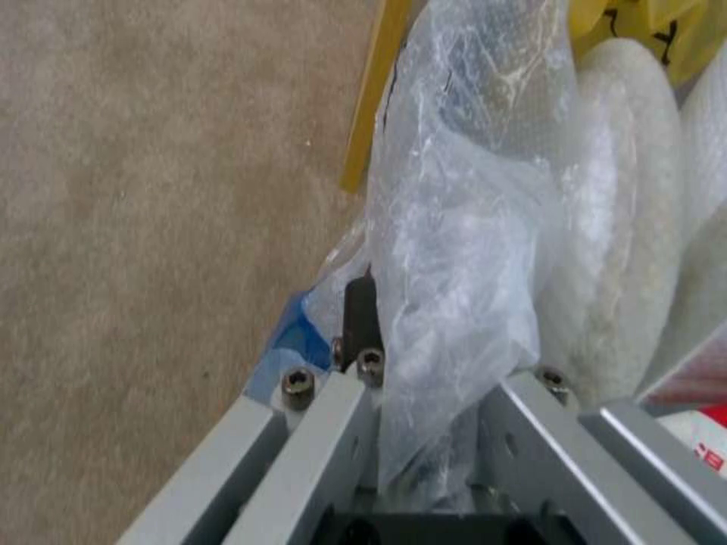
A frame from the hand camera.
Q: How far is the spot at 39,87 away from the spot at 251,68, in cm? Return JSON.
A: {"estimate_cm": 29.1}
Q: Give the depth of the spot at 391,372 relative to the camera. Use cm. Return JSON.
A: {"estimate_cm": 9.5}
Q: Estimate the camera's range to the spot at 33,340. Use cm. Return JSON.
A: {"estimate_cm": 38.0}
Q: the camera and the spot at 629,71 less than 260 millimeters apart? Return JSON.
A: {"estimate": true}
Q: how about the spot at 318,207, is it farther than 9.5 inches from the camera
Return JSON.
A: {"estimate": true}
